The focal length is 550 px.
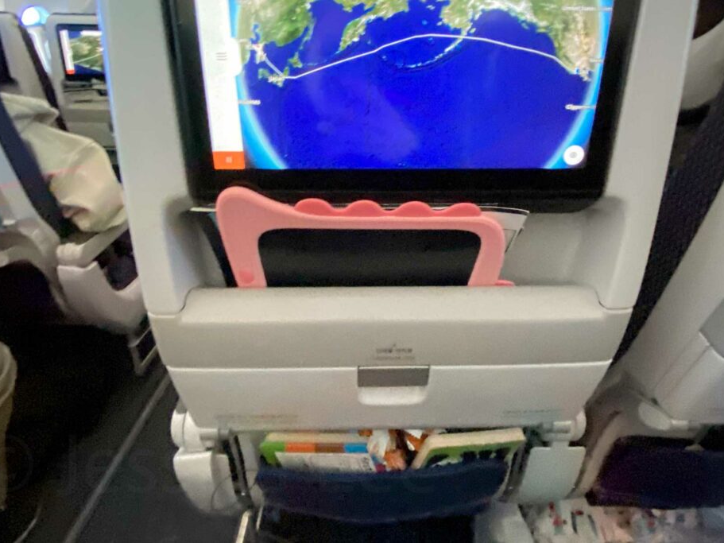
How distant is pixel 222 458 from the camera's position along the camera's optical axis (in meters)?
0.82

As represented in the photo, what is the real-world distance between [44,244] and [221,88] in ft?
4.03

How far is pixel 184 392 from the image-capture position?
0.71 metres

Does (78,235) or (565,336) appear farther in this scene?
(78,235)

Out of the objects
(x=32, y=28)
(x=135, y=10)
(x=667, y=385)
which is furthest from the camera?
(x=32, y=28)

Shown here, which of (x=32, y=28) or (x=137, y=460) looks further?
(x=32, y=28)

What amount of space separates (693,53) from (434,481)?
70cm

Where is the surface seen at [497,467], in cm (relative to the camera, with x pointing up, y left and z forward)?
(-27, -19, 77)

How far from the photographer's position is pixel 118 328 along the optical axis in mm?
1794

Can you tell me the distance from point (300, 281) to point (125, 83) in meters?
0.28

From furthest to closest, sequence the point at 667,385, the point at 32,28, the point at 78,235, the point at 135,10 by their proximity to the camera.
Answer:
1. the point at 32,28
2. the point at 78,235
3. the point at 667,385
4. the point at 135,10

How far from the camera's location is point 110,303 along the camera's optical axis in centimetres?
167

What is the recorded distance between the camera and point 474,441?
0.77 m

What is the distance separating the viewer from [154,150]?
1.83 feet

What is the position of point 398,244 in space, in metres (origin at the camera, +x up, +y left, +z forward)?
(0.03, -0.04, 0.64)

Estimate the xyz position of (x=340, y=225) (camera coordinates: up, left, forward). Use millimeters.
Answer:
(50, 23, 597)

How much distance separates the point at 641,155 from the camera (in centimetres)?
57

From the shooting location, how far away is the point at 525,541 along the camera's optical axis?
3.18ft

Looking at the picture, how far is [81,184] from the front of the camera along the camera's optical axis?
158cm

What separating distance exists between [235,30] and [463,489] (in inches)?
25.9

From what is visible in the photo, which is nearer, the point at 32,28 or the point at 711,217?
the point at 711,217

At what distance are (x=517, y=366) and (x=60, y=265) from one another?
4.45 feet

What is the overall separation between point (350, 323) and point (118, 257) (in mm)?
1521
